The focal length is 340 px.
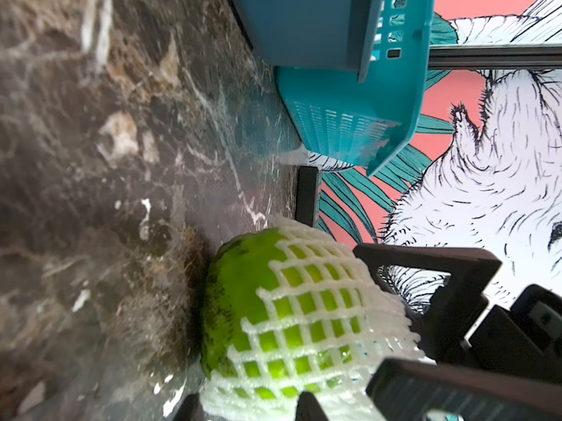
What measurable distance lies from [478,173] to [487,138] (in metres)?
0.072

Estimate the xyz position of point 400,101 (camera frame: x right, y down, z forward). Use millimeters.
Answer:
(80, -70, 243)

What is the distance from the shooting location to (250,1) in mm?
152

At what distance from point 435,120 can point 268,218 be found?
1.925 ft

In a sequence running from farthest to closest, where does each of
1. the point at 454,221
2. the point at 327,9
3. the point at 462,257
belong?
1. the point at 454,221
2. the point at 462,257
3. the point at 327,9

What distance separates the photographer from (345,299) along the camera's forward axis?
5.31 inches

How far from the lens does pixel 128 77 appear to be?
8.7 cm

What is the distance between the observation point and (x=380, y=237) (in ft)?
2.404

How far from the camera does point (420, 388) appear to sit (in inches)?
4.14

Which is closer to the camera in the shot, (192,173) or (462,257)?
(192,173)

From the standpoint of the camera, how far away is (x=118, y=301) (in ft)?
0.299

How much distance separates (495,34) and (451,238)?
373 millimetres

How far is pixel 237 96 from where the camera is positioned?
0.186m

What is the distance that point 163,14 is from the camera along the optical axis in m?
0.103

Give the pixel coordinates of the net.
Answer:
(300, 322)

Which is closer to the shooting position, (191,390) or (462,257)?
(191,390)

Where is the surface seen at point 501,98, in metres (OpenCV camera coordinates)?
(0.441, -0.213, 0.743)

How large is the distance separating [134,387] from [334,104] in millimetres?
232
